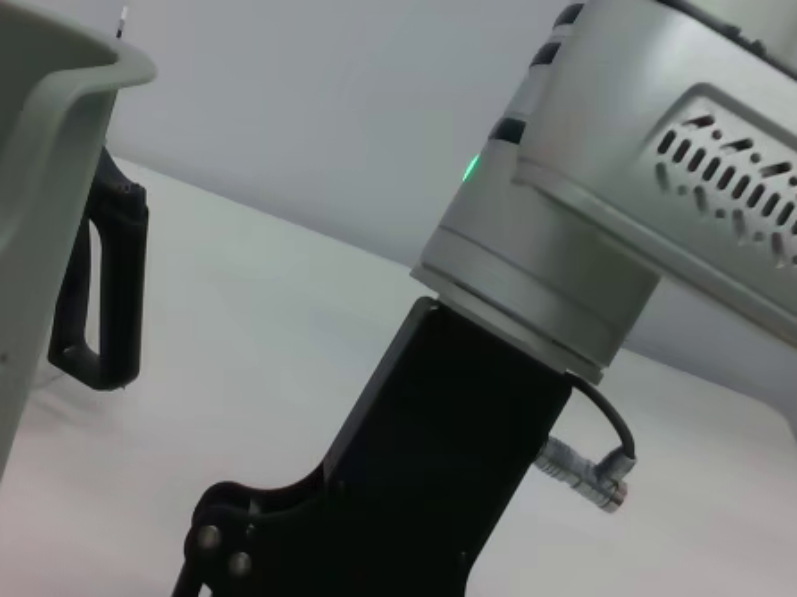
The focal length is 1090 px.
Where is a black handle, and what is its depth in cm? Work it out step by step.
Location: (118, 201)
Edges: (89, 386), (124, 176)
Size in the image = sqrt((124 - 89)^2 + (386 - 176)^2) = 213 px
True size ≈ 9.4 cm
Distance from the camera = focal length * true size / size in the image = 1090 * 9.4 / 213 = 48.1 cm
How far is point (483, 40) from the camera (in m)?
0.83
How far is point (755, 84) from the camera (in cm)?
26.8
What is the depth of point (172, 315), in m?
0.62
